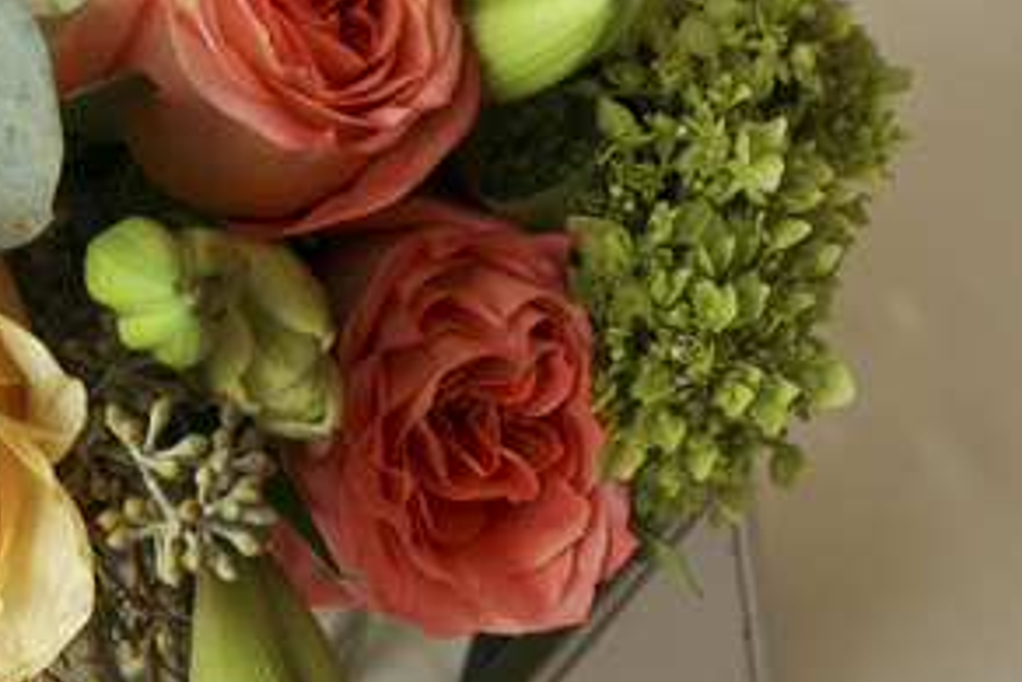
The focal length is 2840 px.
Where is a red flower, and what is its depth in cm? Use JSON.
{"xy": [460, 431], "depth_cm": 51.0}
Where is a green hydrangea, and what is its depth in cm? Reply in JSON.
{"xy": [722, 204], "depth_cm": 51.0}
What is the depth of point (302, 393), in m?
0.480
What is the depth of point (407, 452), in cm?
50.6
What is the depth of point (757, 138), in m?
0.505
